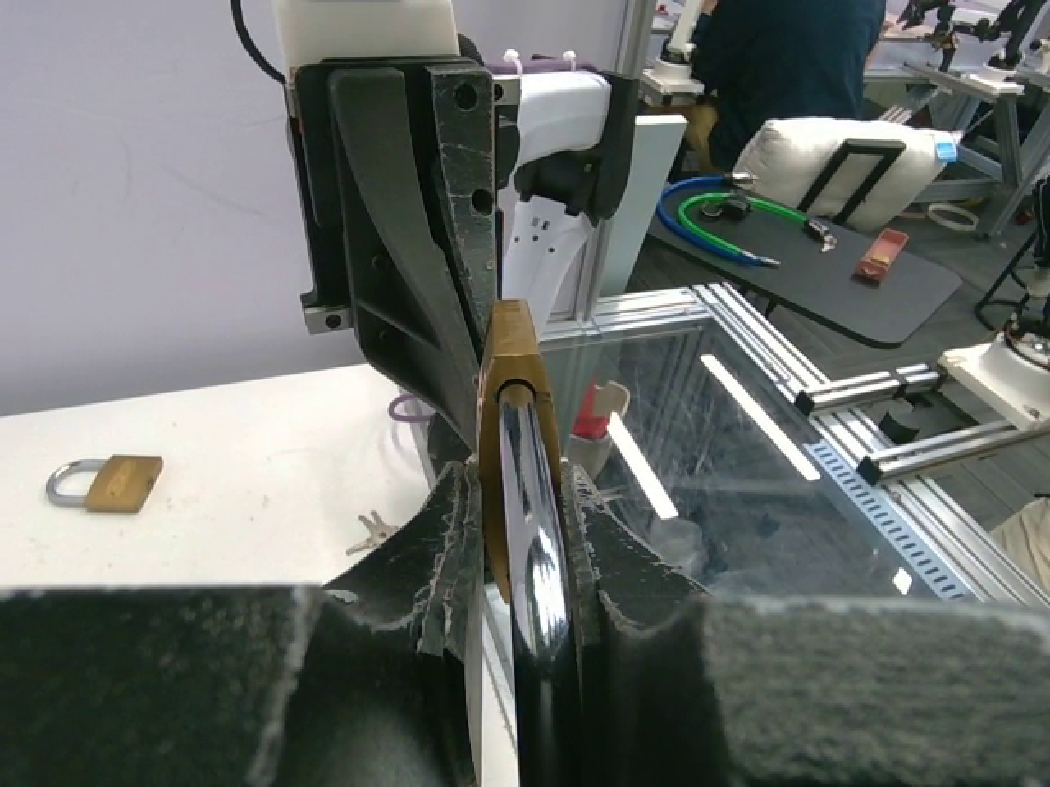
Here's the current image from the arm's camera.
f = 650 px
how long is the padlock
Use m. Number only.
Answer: 0.108
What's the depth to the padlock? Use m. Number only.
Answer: 0.651
